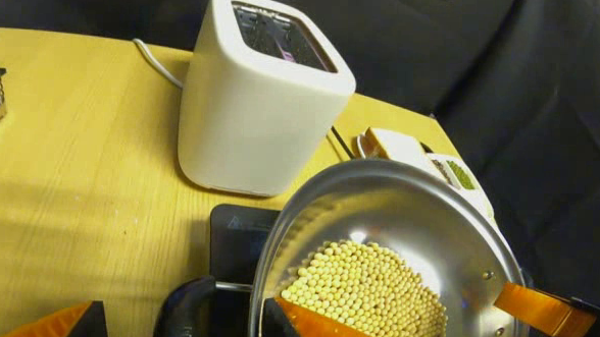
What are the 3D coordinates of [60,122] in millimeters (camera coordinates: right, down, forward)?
(-262, -60, 289)

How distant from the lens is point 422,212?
0.276m

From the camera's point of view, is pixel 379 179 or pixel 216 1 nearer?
pixel 379 179

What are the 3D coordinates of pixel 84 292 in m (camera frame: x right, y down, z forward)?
(-0.154, 0.113, 0.192)

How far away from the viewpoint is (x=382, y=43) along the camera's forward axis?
703 mm

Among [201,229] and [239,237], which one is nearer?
[239,237]

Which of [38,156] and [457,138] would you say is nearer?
[38,156]

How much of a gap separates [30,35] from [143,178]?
1.347 ft

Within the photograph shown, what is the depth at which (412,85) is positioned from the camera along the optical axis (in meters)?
0.839

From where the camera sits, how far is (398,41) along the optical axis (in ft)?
2.330

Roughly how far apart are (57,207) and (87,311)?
0.169 metres

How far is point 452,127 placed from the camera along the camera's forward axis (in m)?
0.985

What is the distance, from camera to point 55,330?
0.087 m

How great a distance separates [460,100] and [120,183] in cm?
99.7

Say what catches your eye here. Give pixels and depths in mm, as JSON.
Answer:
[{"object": "white toaster", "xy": [261, 92], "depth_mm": 238}, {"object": "black induction cooktop", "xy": [241, 239], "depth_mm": 235}, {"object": "steel pot", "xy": [409, 214], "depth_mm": 276}]

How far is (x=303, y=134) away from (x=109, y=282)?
0.213m

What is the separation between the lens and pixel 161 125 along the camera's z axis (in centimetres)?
36.0

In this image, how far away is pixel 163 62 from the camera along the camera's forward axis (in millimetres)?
453
